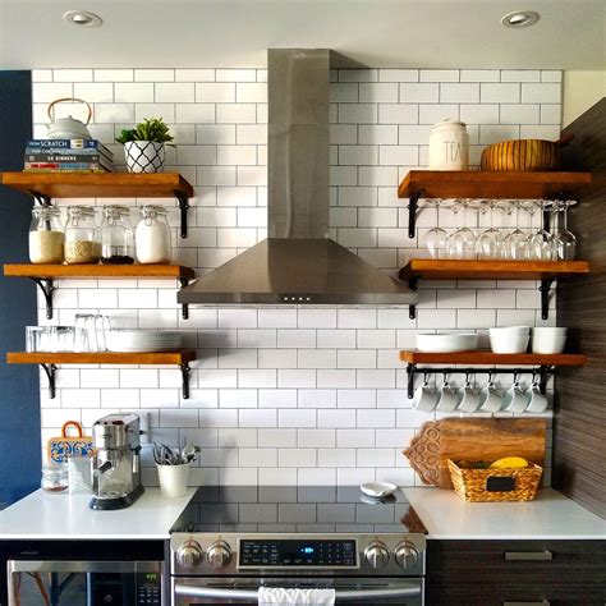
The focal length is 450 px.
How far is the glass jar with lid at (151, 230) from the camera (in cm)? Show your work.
Opposite edges: (153, 204), (153, 264)
Actual size ≈ 25.1 cm
Apparent size = 264 - 204 = 60 px
Depth = focal length * actual size / apparent size = 450 * 25.1 / 60 = 188.2 cm
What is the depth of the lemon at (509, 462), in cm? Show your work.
Opposite edges: (490, 465), (528, 464)
Actual size ≈ 16.8 cm
Apparent size = sqrt((528 - 490)^2 + (465 - 464)^2) = 38 px
Depth = focal length * actual size / apparent size = 450 * 16.8 / 38 = 198.9 cm
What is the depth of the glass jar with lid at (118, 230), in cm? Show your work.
Opposite edges: (117, 204), (118, 264)
Actual size ≈ 25.8 cm
Apparent size = sqrt((118 - 117)^2 + (264 - 204)^2) = 60 px
Depth = focal length * actual size / apparent size = 450 * 25.8 / 60 = 193.5 cm
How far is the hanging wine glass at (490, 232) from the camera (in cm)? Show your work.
Opposite edges: (491, 200), (486, 258)
Actual size ≈ 25.7 cm
Apparent size = sqrt((491 - 486)^2 + (258 - 200)^2) = 58 px
Depth = focal length * actual size / apparent size = 450 * 25.7 / 58 = 199.4 cm
